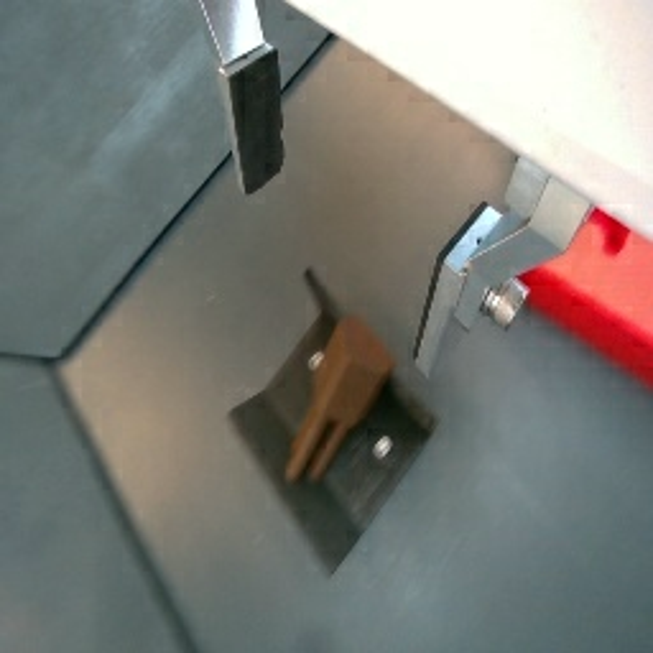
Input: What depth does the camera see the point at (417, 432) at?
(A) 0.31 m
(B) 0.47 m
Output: (A) 0.31 m
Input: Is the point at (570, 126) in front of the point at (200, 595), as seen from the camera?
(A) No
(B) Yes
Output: (B) Yes
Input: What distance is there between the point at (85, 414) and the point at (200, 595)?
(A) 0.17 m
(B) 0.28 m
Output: (A) 0.17 m
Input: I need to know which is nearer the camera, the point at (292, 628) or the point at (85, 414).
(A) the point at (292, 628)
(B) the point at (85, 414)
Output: (A) the point at (292, 628)
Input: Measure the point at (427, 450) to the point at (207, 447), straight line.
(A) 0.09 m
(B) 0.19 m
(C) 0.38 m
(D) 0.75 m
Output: (B) 0.19 m
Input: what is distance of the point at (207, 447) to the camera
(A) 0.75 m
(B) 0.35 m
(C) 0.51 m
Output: (B) 0.35 m
